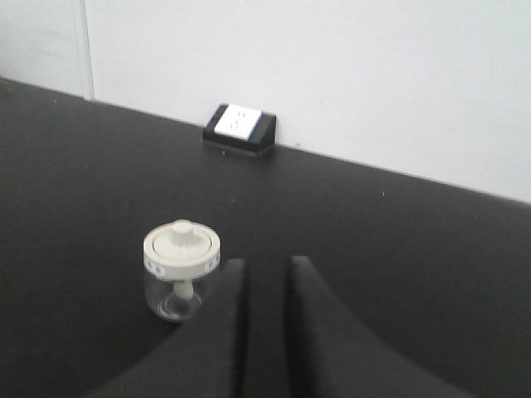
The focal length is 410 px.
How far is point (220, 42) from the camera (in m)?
0.93
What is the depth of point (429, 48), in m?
0.75
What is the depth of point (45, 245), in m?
0.55
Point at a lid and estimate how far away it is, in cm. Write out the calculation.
Position in the image: (181, 249)
Edge pixels: (143, 249), (219, 249)
Size in pixels = 219 - 143 = 76 px
Actual size ≈ 7.7 cm
Distance from the camera = focal length · actual size / size in pixels = 410 · 7.7 / 76 = 41.5 cm
